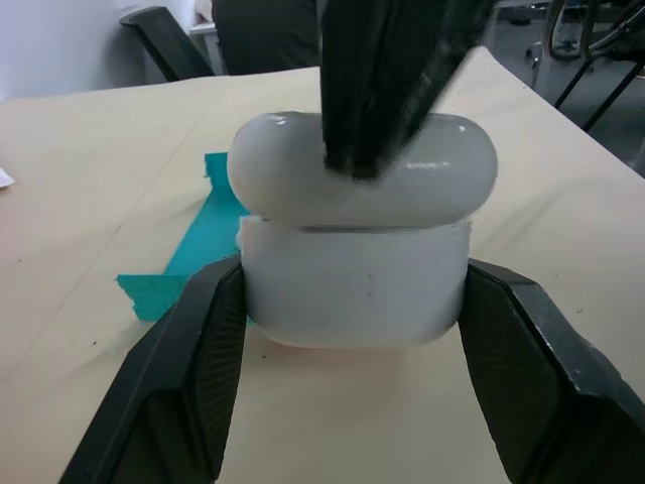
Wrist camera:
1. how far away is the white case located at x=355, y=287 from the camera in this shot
8.3 cm
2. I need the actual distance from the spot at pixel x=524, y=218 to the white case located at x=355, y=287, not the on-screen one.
23.8 cm
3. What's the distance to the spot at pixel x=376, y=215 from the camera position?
7.7 cm
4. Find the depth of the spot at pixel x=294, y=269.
8.4 cm
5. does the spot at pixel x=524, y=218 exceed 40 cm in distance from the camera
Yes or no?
no
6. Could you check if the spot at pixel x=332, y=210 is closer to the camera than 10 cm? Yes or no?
yes
